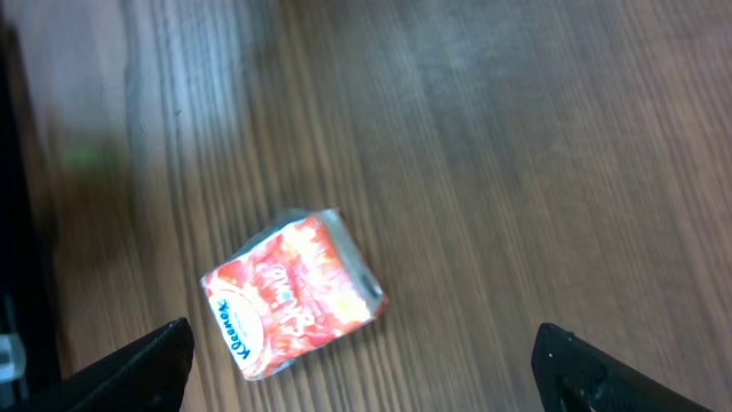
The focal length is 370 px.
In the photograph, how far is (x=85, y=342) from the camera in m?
0.23

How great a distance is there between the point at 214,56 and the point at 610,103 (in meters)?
0.20

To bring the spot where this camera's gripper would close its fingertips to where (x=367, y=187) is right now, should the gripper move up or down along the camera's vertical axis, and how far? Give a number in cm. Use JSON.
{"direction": "up", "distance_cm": 4.3}

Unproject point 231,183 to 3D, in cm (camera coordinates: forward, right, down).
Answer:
(20.2, -7.1, -1.1)

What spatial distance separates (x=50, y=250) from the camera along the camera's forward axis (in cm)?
23.8

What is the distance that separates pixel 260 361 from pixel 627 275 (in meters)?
0.16

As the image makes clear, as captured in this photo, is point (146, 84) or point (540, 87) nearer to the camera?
point (540, 87)

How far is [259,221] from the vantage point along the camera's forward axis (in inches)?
7.75

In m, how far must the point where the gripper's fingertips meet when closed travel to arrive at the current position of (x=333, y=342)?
0.10

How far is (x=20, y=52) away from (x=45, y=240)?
12.9cm

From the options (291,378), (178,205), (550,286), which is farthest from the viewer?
(178,205)

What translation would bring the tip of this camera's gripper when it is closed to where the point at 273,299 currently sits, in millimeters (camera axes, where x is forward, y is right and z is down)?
(71, -39, 7)

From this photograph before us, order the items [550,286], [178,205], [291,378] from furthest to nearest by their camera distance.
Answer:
[178,205], [291,378], [550,286]

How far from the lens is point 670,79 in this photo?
0.15m

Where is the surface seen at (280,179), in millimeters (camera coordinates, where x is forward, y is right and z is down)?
(194, -43, -13)

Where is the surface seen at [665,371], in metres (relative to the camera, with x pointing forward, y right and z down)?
(0.146, 0.120, 0.066)

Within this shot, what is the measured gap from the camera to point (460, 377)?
168 mm

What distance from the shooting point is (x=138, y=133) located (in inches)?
8.66

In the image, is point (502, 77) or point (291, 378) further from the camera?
point (291, 378)

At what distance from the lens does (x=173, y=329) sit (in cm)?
8.5

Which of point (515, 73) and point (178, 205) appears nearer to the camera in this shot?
point (515, 73)

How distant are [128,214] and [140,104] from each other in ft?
0.22

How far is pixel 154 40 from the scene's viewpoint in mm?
218

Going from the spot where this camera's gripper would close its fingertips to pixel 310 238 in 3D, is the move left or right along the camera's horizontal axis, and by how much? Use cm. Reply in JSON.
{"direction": "left", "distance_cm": 2.2}

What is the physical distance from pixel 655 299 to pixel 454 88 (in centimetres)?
12.1

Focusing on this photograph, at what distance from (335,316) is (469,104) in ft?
0.36

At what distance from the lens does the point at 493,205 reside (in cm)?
16.5
